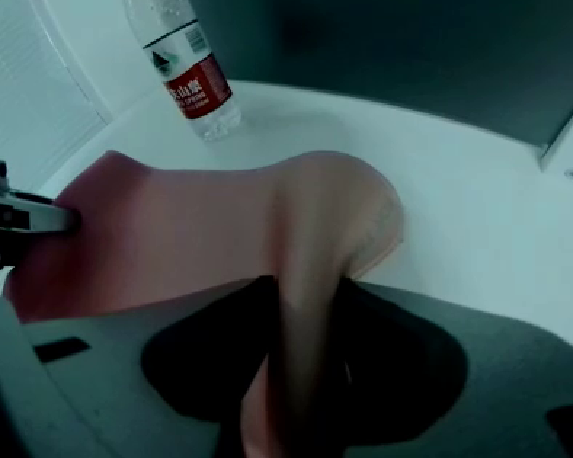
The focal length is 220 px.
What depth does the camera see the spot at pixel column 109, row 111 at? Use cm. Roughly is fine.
About 50cm
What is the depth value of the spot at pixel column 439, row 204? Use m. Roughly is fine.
About 0.12m
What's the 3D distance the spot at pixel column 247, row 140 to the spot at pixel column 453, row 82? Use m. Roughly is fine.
About 0.20m
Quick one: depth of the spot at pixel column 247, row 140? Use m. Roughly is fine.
About 0.21m
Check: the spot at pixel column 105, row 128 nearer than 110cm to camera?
Yes
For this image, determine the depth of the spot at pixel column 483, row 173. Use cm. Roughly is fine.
About 11cm
